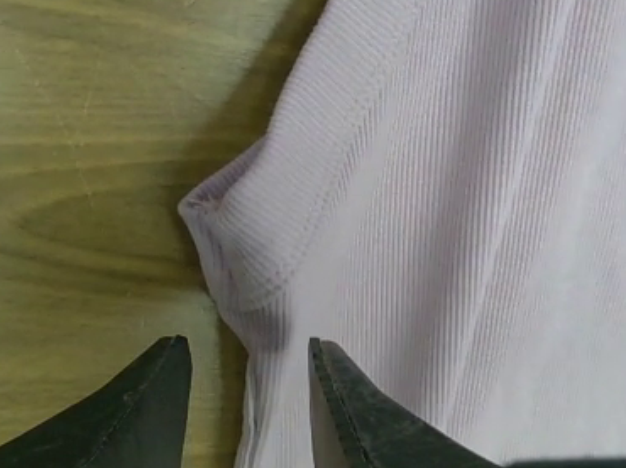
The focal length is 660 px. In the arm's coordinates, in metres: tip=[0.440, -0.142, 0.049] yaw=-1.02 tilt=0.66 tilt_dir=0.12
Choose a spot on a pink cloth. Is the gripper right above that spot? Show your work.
Pink cloth: at (523, 185)
Spot straight below the gripper: (222, 316)
Offset right in the picture: about 0.091 m
Offset up in the picture: about 0.029 m
Picture right, in the arm's axes = (cos(yaw), sin(yaw)) = (cos(-1.02), sin(-1.02)) = (0.523, -0.852)
Picture up, in the arm's axes = (-sin(yaw), cos(yaw)) = (0.852, 0.523)
Move = offset right * picture right + offset up * picture up = 0.091 * (0.523, -0.852) + 0.029 * (0.852, 0.523) = (0.072, -0.062) m
Target = tip + move = (0.440, -0.142) + (0.072, -0.062) = (0.512, -0.204) m
Distance to move = sqrt(0.072^2 + (-0.062)^2) = 0.095 m
Lined up (within 0.02 m)? 0.095 >= 0.02, so no
